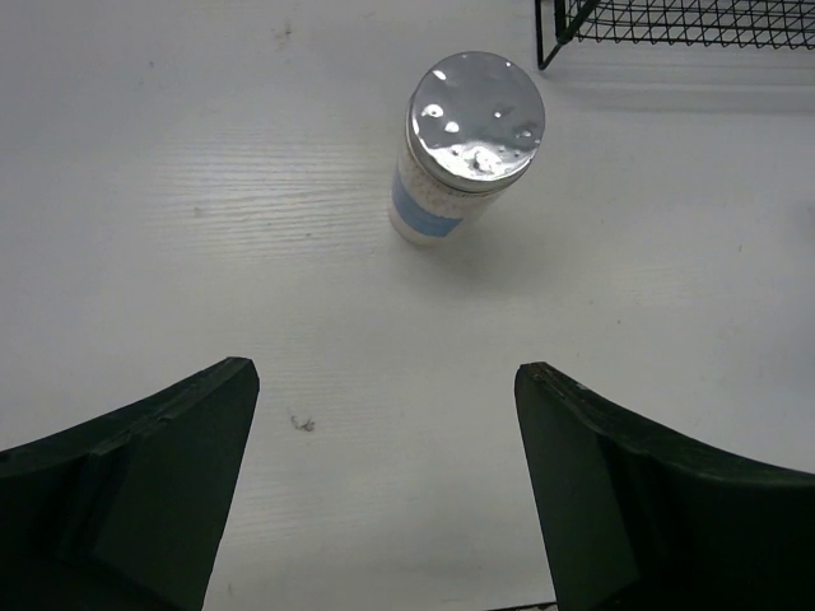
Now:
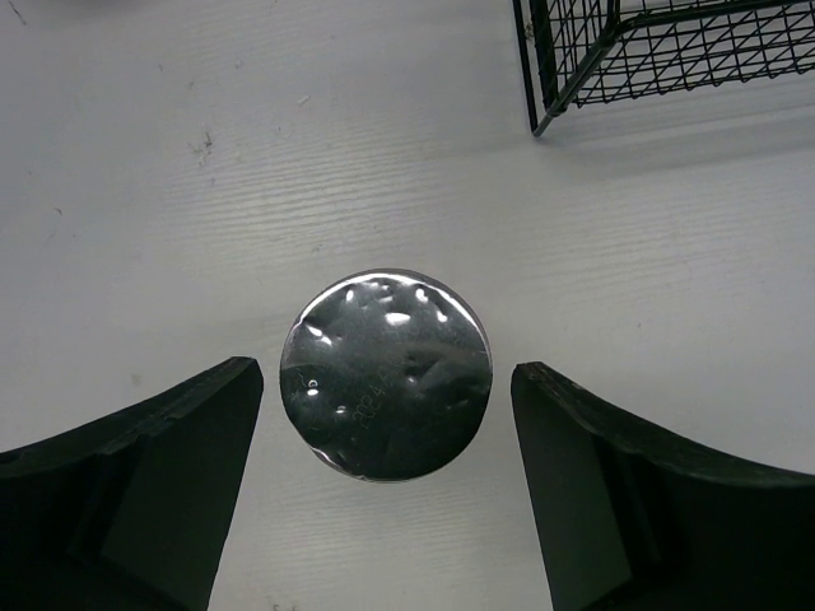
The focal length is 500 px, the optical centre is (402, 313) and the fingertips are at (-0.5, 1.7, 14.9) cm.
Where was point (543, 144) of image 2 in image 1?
[547, 78]
